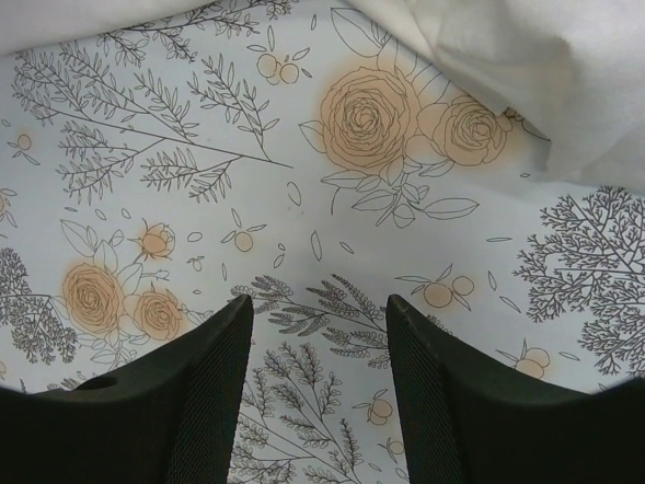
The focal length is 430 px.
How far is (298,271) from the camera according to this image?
19.3 centimetres

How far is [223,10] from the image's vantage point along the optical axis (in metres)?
0.18

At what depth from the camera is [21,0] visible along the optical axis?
0.21m

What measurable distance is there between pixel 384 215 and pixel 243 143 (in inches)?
2.73

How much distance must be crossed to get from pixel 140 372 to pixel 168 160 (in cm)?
14.1

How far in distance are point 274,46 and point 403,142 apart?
0.220ft

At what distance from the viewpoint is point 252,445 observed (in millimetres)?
218

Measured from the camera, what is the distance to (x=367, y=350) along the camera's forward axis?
191 mm

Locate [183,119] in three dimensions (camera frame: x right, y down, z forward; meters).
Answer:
(-0.063, -0.055, 0.195)

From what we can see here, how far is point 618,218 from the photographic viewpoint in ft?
0.51

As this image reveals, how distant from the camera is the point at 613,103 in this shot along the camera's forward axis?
0.10 m

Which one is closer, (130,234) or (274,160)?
(274,160)

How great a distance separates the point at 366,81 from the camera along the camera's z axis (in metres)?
0.17

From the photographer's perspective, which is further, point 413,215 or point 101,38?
point 101,38

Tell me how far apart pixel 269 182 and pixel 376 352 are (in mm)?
88

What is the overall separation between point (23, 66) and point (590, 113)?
24.8 centimetres

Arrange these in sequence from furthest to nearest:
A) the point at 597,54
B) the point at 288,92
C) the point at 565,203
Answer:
1. the point at 288,92
2. the point at 565,203
3. the point at 597,54

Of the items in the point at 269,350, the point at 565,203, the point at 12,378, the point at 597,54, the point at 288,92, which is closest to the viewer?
the point at 597,54

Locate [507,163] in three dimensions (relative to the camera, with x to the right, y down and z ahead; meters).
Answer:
(0.070, -0.030, 0.162)

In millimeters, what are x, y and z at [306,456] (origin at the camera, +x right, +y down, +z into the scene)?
(-8, 106, 210)

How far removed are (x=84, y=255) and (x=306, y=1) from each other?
0.17 meters

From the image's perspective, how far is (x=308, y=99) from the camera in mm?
178

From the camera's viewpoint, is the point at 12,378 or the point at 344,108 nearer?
the point at 344,108
